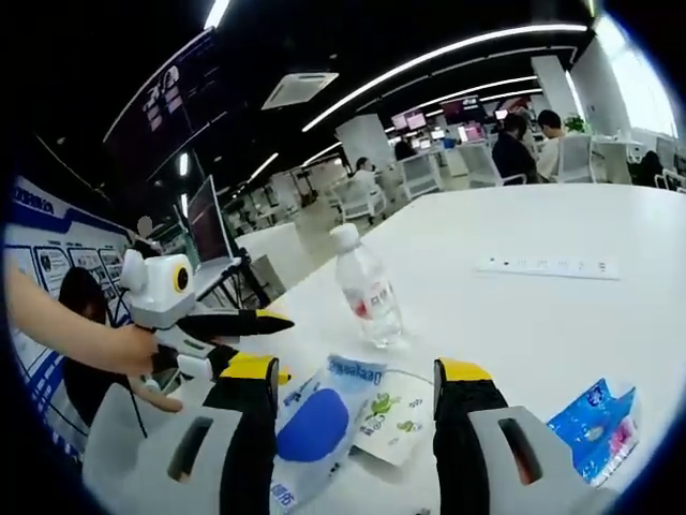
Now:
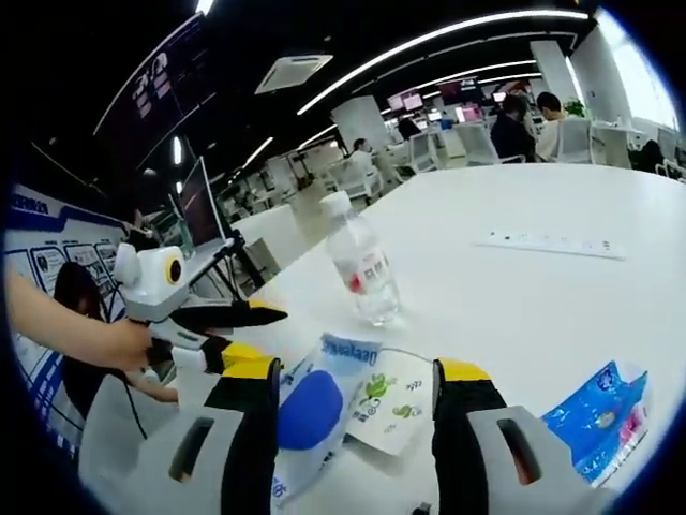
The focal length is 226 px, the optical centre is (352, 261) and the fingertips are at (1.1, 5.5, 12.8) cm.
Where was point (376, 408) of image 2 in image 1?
[381, 423]
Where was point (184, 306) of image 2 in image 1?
[191, 314]
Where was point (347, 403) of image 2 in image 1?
[353, 419]
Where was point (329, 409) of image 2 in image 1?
[336, 424]
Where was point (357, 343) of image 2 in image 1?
[363, 364]
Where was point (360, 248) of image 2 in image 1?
[367, 277]
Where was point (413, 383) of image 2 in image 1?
[415, 401]
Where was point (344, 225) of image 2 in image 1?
[352, 254]
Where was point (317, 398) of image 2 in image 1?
[324, 414]
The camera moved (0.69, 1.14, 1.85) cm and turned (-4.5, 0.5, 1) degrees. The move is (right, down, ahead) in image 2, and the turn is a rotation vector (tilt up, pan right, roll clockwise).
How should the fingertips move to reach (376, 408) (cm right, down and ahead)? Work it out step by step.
Same point in image 1: (381, 423)
Lens distortion: too large to triangulate
Estimated depth ≈ 13.5 cm
Right of the camera ≈ 1.7 cm
Down from the camera ≈ 10.4 cm
Offset = (right, down, depth) - fingertips = (1.7, 10.4, 13.5) - (1.1, 5.5, 12.8) = (0.6, 4.9, 0.7) cm
If I closed now, would that point be between the fingertips? no
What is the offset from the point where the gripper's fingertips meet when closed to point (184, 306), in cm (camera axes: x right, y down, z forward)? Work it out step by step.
Same point in image 1: (191, 314)
Lens distortion: too large to triangulate
Estimated depth ≈ 19.7 cm
Right of the camera ≈ -18.7 cm
Down from the camera ≈ 5.0 cm
Offset = (right, down, depth) - fingertips = (-18.7, 5.0, 19.7) - (1.1, 5.5, 12.8) = (-19.8, -0.5, 6.9) cm
If I closed now, would that point be between the fingertips? no
